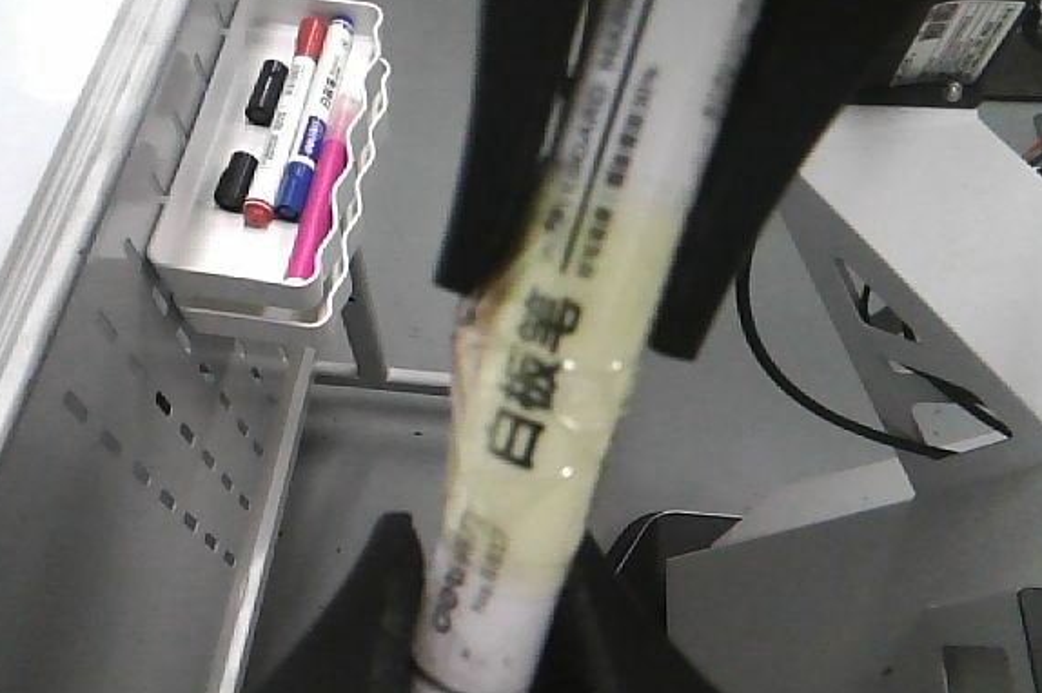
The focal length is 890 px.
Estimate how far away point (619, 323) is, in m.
0.094
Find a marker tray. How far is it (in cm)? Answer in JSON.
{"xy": [220, 265], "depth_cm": 46.0}
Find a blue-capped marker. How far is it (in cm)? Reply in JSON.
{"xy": [338, 46], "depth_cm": 53.9}
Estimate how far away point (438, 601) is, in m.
0.100
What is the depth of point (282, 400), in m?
0.704
